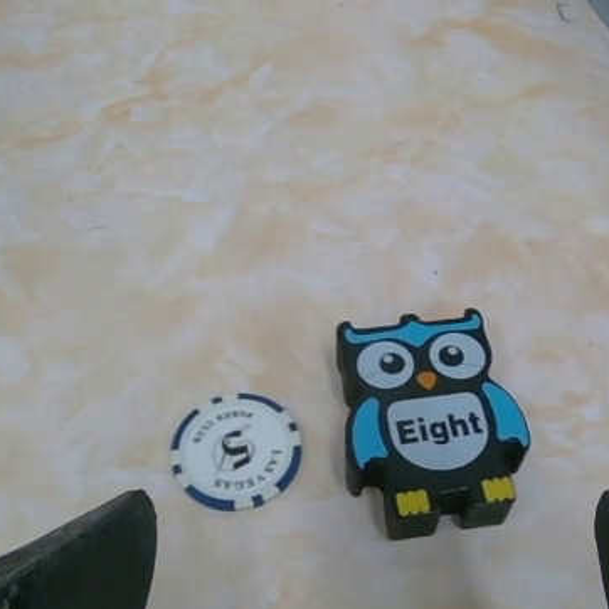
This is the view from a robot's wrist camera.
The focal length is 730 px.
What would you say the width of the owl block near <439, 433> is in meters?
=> 0.053 m
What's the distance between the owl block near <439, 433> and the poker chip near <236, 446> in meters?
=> 0.064 m
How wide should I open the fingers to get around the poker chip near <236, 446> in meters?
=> 0.040 m
